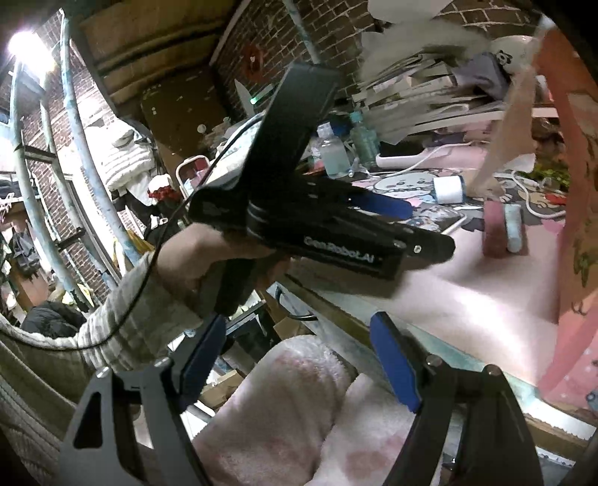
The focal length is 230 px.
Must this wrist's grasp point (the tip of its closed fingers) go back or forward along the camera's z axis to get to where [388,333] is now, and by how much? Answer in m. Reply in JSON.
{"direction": "back", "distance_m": 0.036}

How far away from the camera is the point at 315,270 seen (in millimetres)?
198

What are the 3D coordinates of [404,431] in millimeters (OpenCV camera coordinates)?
(111, 186, 165)

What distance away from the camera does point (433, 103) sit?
0.270 m

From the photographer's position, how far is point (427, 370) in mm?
68

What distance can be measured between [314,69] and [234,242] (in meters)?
0.100

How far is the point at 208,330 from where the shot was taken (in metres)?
0.095

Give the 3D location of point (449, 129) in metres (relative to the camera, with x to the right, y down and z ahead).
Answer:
(0.255, -0.211, 0.284)

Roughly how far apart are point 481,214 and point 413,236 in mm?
113

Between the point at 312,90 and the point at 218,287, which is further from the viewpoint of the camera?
the point at 218,287

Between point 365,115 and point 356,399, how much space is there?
0.554 meters

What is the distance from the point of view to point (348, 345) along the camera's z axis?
0.235m

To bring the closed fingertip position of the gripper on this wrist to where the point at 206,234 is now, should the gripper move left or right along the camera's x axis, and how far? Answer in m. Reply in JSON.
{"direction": "left", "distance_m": 0.056}

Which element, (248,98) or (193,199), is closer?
(193,199)

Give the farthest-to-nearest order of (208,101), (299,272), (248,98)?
(208,101) > (248,98) > (299,272)

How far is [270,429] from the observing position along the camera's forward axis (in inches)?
9.13

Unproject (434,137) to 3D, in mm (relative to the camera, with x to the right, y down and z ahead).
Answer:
(232, -198, 304)

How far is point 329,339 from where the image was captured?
11.48 inches

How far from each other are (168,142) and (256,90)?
0.749 m

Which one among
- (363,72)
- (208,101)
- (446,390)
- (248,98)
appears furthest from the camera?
(208,101)

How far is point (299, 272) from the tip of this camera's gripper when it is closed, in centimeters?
7.8

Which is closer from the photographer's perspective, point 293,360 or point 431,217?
point 431,217

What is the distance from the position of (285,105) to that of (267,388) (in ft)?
1.037

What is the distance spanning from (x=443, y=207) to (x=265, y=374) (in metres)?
0.310

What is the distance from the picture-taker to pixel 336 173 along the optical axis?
403 mm

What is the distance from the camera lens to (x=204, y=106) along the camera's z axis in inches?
54.83

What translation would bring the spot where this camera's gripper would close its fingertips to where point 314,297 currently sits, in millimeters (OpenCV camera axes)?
(11, -2, 46)
